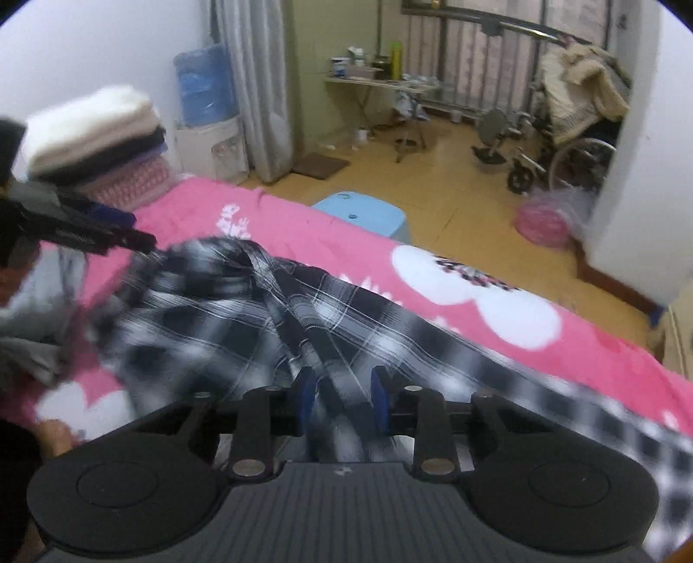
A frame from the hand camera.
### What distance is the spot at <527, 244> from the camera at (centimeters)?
Around 114.9 centimeters.

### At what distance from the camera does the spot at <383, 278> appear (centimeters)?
About 29.0 centimeters from the camera.

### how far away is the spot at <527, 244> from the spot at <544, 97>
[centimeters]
It's about 67.9 centimeters.

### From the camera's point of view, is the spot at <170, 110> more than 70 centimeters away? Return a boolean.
True

